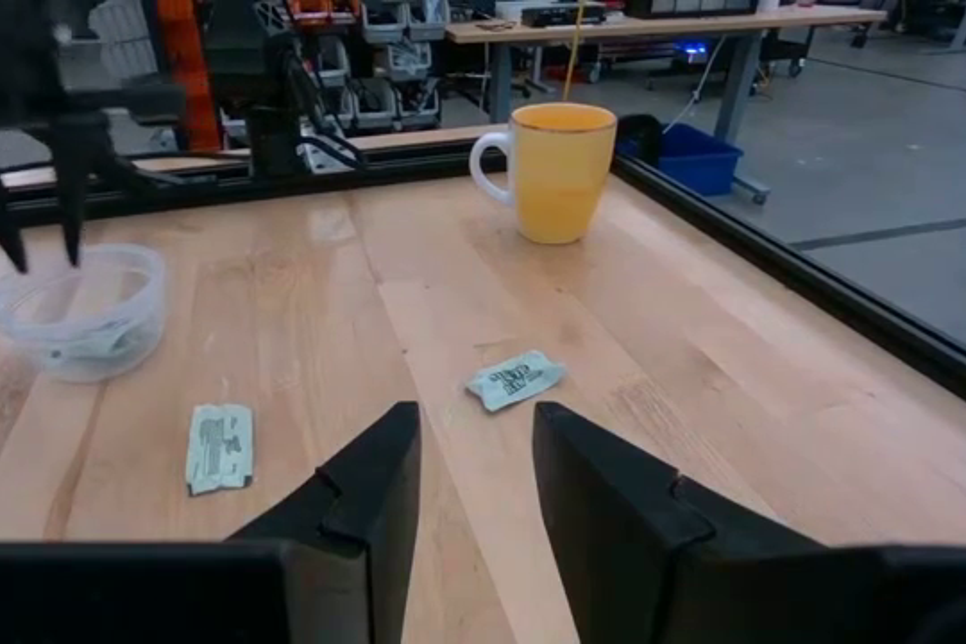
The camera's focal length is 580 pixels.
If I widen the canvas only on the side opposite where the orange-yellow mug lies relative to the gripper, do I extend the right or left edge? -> Left
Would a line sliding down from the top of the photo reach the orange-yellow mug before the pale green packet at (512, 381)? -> Yes
